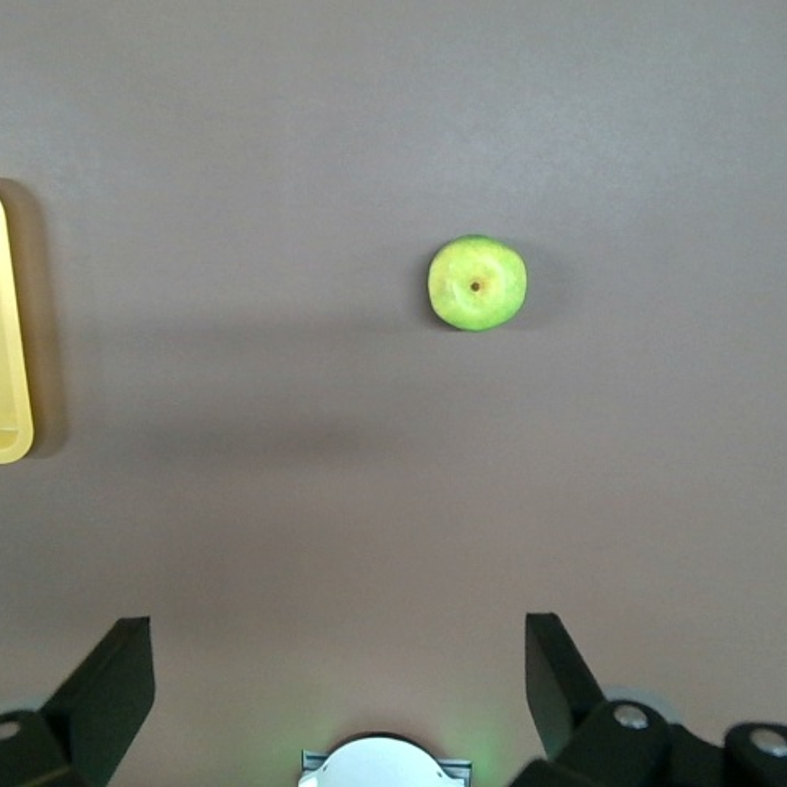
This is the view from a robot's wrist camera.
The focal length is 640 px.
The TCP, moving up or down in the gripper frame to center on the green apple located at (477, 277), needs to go 0.113m up.
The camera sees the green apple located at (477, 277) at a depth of 0.495m.
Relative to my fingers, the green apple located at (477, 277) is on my right.
